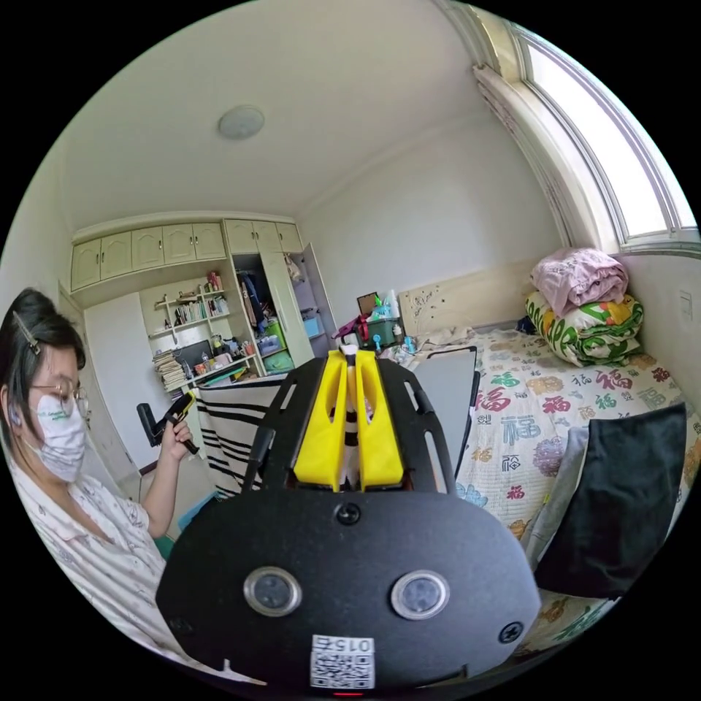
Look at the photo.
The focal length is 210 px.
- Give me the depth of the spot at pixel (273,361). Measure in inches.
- ~144.0 in
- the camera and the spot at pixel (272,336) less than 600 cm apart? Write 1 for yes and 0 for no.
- 1
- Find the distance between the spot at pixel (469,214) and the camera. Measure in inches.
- ~90.9 in
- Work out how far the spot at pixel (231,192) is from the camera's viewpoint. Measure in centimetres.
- ~235.4 cm
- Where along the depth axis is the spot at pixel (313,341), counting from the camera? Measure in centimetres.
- ~452.3 cm
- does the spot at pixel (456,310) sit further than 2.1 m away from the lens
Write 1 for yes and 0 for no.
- 1
